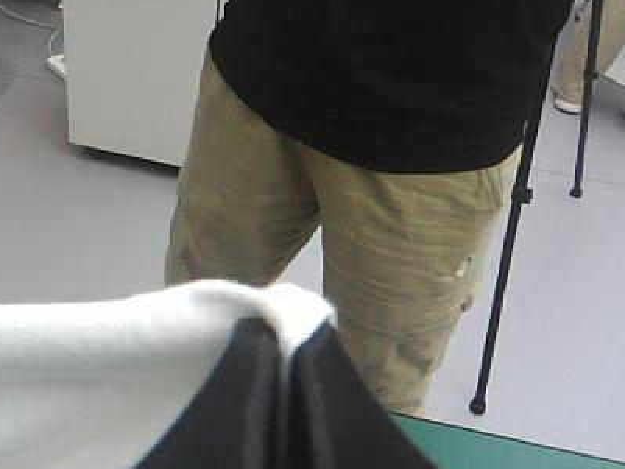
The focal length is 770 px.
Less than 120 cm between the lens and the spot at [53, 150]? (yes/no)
No.
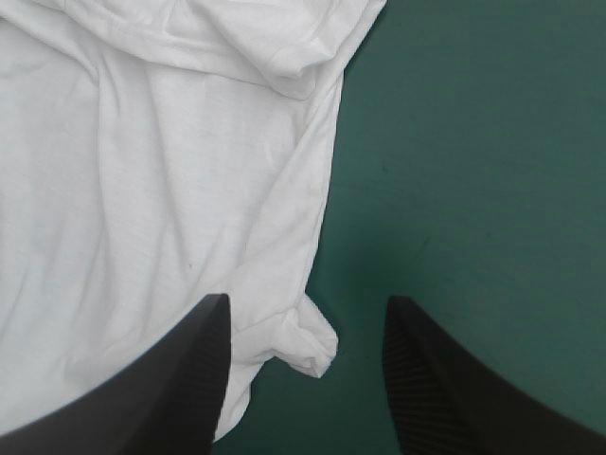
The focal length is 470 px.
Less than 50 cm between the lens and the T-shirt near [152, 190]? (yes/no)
Yes.
